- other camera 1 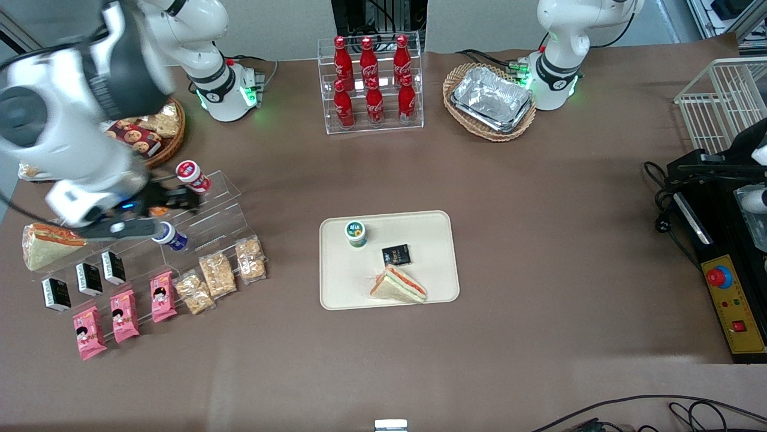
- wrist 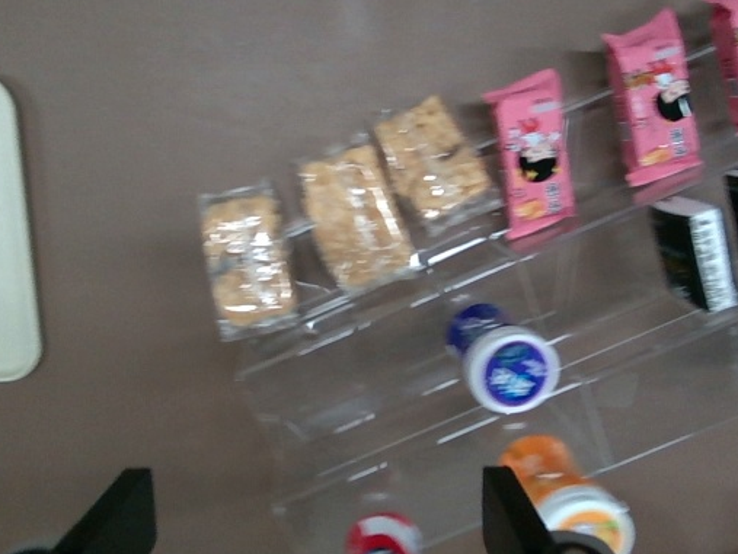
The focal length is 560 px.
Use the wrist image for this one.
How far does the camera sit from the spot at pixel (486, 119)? About 19.3 inches.
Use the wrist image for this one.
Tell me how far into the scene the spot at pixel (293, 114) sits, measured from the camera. About 18.7 inches.
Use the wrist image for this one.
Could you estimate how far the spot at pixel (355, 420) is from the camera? About 21.0 inches.
